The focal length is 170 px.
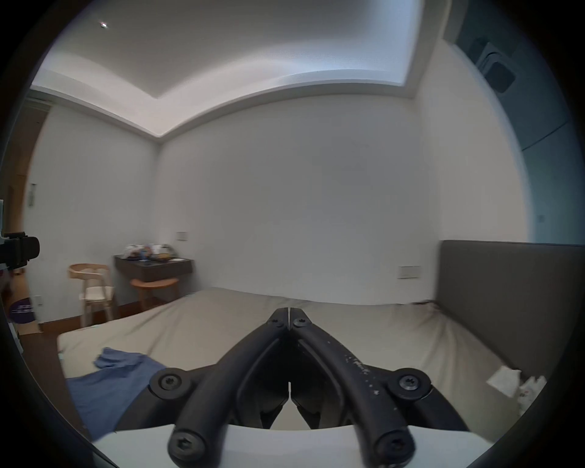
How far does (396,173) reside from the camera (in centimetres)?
114.1

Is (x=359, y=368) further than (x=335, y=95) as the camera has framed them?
No

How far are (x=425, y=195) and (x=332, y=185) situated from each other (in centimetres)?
75.8

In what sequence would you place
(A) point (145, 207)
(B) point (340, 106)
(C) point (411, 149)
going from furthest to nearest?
(A) point (145, 207) → (B) point (340, 106) → (C) point (411, 149)

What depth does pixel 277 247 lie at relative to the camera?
4.539 ft

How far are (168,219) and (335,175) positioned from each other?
1912 millimetres

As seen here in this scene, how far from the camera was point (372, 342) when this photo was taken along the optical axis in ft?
2.29

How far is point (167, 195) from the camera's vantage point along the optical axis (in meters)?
1.77

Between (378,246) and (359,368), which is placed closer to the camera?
(359,368)

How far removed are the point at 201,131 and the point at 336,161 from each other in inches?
63.70

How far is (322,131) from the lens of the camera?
1296 mm

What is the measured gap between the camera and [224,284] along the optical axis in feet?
5.00

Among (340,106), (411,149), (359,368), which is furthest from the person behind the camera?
(340,106)

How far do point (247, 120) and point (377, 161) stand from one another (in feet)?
4.29

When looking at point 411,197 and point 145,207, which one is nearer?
point 411,197

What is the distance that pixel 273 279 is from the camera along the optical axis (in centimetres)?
138.9

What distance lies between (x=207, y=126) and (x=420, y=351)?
2.65 m

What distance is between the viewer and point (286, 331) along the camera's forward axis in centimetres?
8.2

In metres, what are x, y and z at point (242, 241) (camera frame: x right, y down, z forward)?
(-0.442, 0.065, 1.470)

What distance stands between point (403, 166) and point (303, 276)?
118.9cm

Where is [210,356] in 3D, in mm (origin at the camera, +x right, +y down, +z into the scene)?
(-355, 528, 570)

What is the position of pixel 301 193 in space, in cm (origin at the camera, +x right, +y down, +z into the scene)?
(6.8, -32.4, 133.8)

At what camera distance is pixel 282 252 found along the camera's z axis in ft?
4.50
